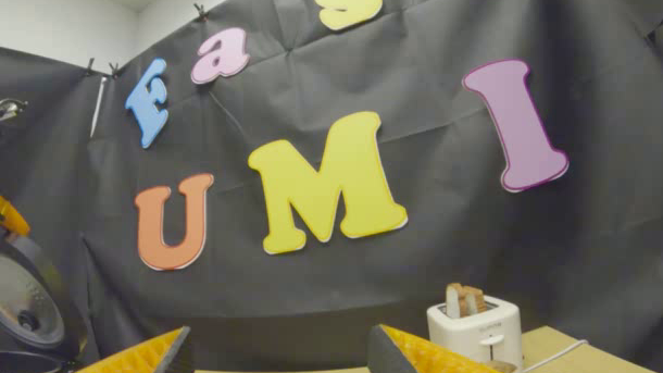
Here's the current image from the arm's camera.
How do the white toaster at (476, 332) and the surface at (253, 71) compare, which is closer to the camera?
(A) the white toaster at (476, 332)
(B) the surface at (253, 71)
A
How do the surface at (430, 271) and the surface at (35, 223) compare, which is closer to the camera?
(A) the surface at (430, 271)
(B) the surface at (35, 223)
A
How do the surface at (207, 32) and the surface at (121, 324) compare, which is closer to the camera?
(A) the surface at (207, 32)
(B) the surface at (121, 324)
B
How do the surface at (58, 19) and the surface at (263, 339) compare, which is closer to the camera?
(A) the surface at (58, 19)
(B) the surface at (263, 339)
B
